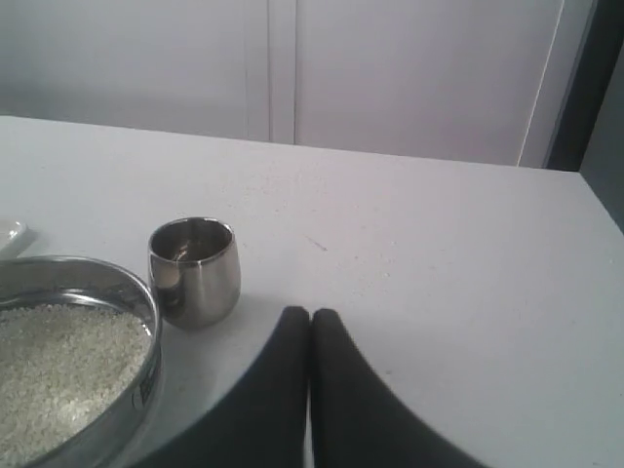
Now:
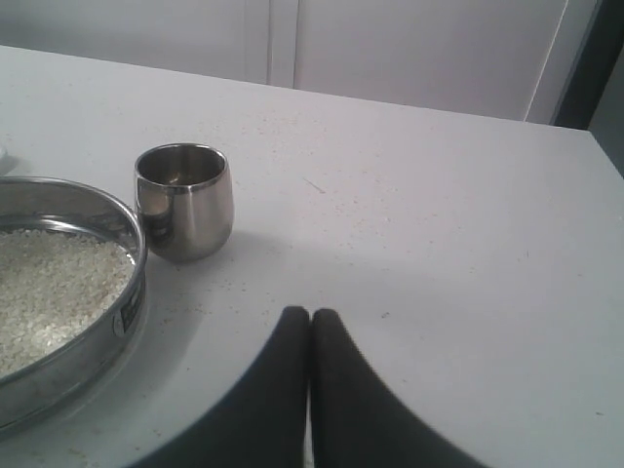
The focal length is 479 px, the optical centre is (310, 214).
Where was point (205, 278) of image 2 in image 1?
[216, 343]
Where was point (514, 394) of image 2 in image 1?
[514, 449]
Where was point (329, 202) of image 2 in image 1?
[331, 259]
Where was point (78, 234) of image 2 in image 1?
[97, 306]
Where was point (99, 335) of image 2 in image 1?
[121, 411]
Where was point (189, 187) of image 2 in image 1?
[199, 262]
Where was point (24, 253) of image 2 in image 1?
[47, 328]
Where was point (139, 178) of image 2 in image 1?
[152, 255]
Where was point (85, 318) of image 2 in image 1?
[106, 391]
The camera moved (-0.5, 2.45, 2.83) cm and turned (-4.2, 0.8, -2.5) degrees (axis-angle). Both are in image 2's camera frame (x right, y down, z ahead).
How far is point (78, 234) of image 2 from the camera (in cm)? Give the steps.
Match in image 1: (97, 306)
Lens distortion: small
Without the rotation = (97, 306) rotated by (4.2, -0.8, 2.5) degrees = (88, 261)
Shift in y = 261 - 234 = 27 px
Pixels from centre = 261 - 214 = 47 px
Depth = (focal length · move down - pixels from centre · move ahead) / shift = (479 · 2.45 - 47 · 2.83) / 27 = (1173.55 - 133.01) / 27 = 1040.54 / 27 = 38.5 cm
